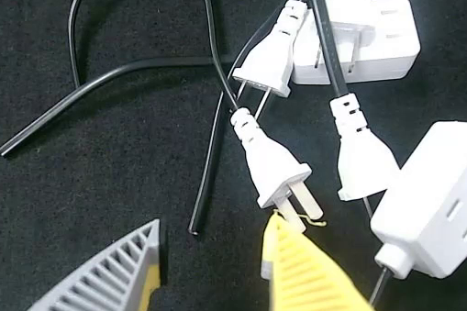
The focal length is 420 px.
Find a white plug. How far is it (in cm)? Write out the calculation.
Location: (278, 174)
Endpoints: (251, 177), (297, 161)
Span in pixels = sqrt((297 - 251)^2 + (177 - 161)^2) = 49 px
True span ≈ 1.8 cm
Depth = focal length * true span / span in pixels = 420 * 1.8 / 49 = 15.4 cm
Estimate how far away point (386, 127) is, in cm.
17.4
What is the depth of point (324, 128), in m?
0.176
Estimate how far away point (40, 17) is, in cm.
20.8
